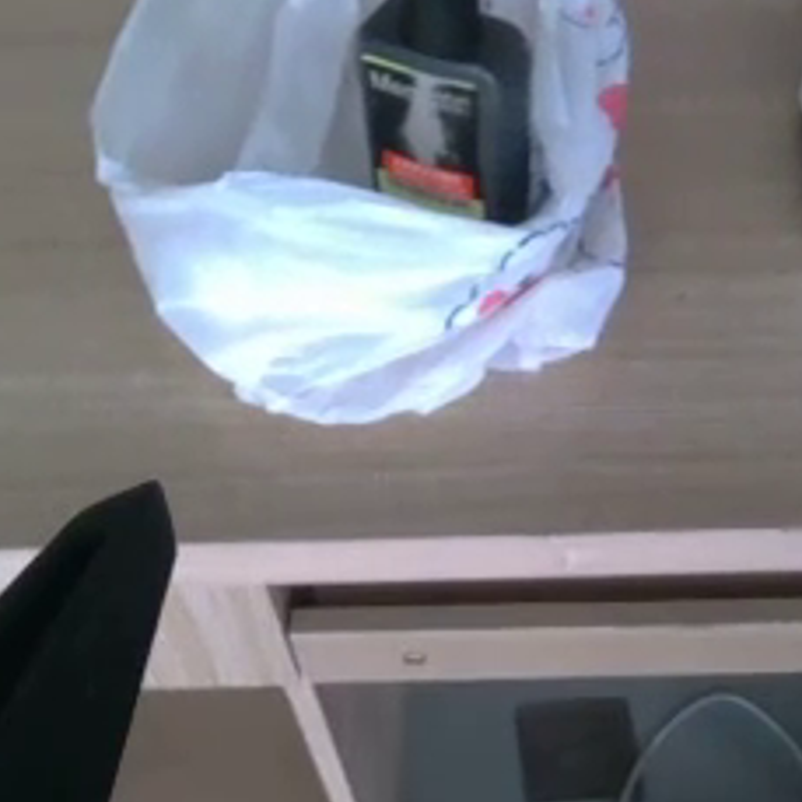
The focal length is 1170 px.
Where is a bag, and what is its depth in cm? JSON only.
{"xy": [341, 295], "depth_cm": 42.4}
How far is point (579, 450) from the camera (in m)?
0.455
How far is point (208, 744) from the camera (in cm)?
103.9
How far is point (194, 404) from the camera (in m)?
0.469
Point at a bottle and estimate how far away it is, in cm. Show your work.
Pixel: (443, 54)
Edges: (358, 71), (527, 71)
Apparent size = 527 - 358 = 169 px
Actual size: about 6.5 cm
Distance = focal length * actual size / apparent size = 1170 * 6.5 / 169 = 45.0 cm
